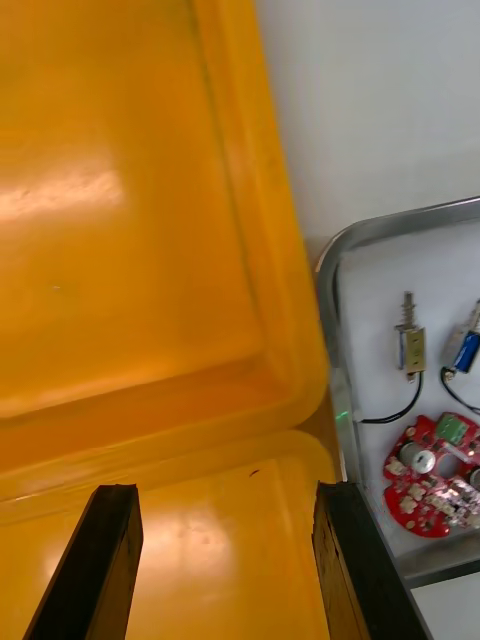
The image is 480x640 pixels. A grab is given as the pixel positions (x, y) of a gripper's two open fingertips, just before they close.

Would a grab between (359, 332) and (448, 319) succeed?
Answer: Yes

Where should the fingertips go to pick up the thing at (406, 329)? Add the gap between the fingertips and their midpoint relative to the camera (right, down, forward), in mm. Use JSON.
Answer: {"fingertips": [[379, 346], [430, 340]], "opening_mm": 37, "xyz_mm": [118, 22, 265]}

